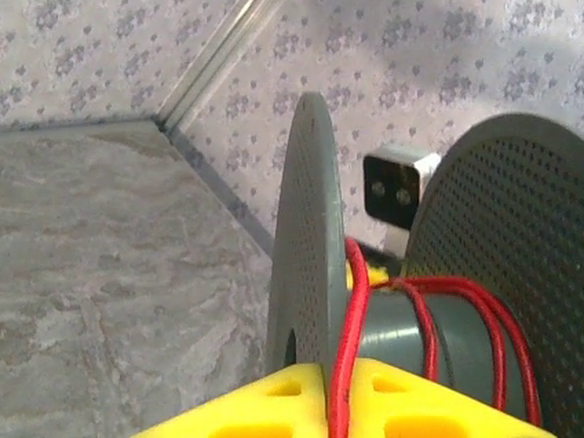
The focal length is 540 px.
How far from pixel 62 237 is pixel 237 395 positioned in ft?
1.885

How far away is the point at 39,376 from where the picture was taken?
485mm

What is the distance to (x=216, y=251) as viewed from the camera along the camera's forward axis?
2.482ft

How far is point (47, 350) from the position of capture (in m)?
0.505

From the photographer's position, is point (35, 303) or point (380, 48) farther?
point (380, 48)

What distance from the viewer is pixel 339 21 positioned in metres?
0.774

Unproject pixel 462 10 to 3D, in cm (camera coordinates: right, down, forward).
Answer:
(22.8, -28.0, 69.6)

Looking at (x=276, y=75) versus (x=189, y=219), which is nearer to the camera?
(x=189, y=219)

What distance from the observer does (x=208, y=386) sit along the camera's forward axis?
59.5cm

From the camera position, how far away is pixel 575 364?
5.29 inches

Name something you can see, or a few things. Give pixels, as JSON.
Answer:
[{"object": "thin red wire", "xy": [353, 317]}]

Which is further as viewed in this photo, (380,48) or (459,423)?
(380,48)

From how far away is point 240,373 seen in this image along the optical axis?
2.088 ft

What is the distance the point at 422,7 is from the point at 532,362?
664 mm

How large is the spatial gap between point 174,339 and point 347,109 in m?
0.411

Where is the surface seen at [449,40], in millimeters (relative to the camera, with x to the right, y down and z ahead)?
(215, -243, 712)

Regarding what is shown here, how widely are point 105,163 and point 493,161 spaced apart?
0.632 metres

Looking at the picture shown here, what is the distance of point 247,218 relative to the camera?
898mm
